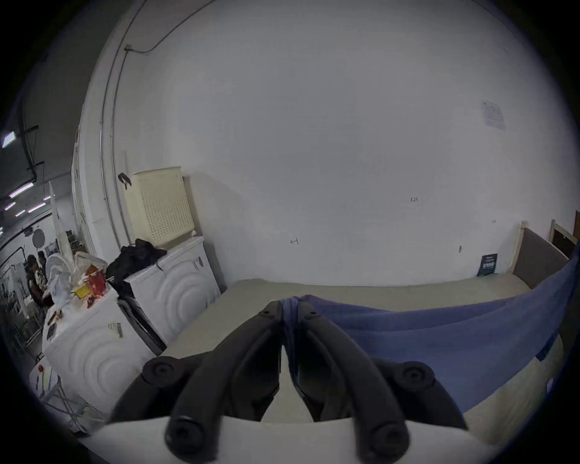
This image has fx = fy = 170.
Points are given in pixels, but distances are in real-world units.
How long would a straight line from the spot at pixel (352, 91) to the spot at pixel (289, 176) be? About 54.7cm
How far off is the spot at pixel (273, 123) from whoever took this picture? About 76.1cm
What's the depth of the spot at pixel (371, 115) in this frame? About 61.1cm
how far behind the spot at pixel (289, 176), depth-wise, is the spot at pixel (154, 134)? About 19.4cm
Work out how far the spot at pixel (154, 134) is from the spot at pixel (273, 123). About 118.5cm
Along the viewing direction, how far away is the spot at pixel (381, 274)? About 84.7cm
